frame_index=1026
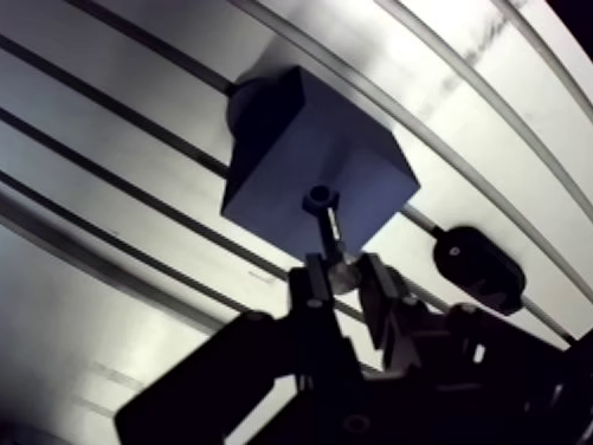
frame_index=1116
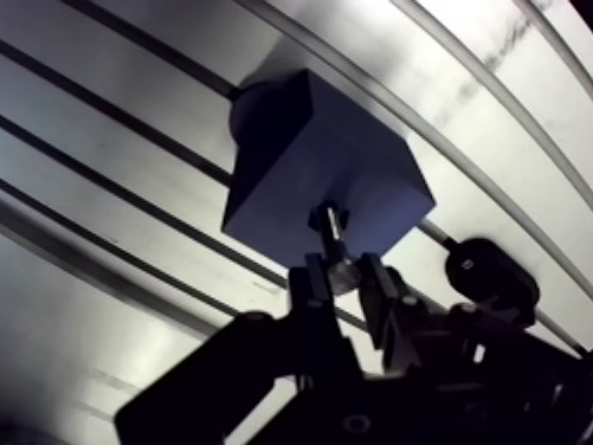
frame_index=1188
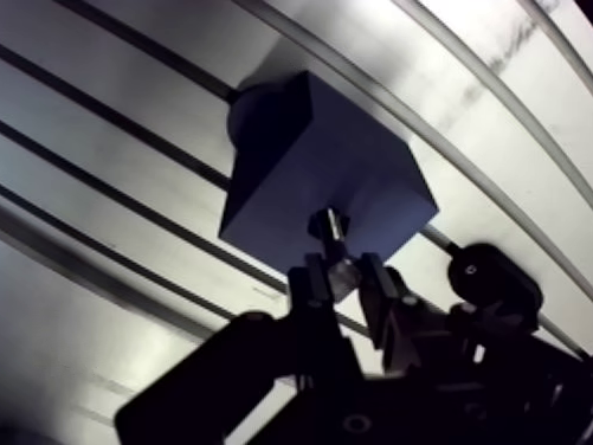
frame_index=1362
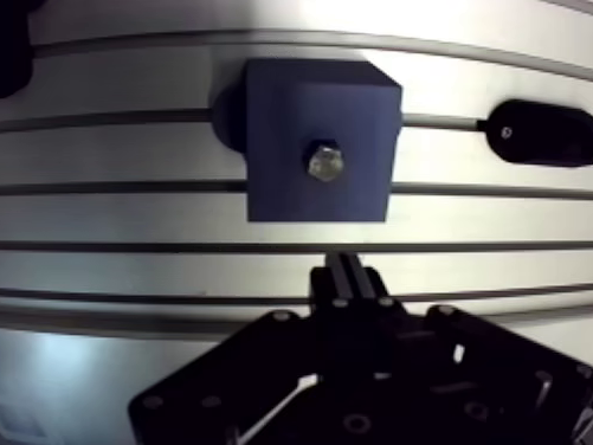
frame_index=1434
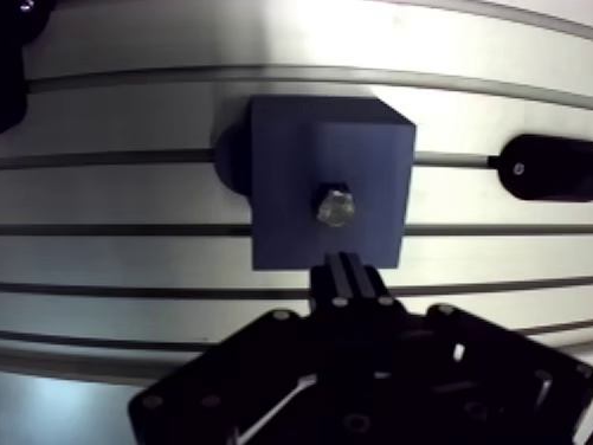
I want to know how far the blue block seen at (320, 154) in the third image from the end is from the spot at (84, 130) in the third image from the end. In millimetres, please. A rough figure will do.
156
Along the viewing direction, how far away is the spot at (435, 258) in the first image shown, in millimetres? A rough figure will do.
337
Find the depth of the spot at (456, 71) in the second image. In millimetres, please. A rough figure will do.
241
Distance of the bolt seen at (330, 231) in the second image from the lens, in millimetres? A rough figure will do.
194
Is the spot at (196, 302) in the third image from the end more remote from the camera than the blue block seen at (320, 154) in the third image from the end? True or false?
true
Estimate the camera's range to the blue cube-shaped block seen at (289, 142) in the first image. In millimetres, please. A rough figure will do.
212
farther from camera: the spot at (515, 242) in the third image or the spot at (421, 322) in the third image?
spot at (515, 242) in the third image
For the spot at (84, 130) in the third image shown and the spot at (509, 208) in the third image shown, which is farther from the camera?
spot at (509, 208) in the third image shown
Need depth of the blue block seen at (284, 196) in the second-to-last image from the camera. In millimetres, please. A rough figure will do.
231
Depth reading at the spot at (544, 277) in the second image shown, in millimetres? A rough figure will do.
335
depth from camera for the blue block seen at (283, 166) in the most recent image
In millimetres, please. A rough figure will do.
201
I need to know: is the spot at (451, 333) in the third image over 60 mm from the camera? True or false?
true
